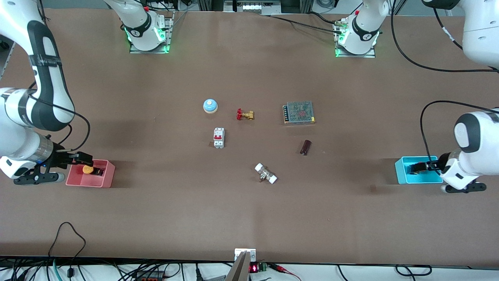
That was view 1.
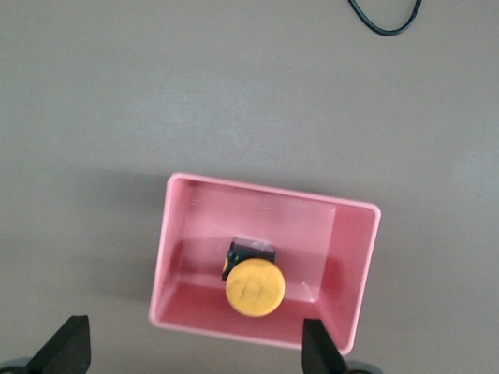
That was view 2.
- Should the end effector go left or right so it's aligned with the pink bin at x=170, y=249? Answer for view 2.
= left
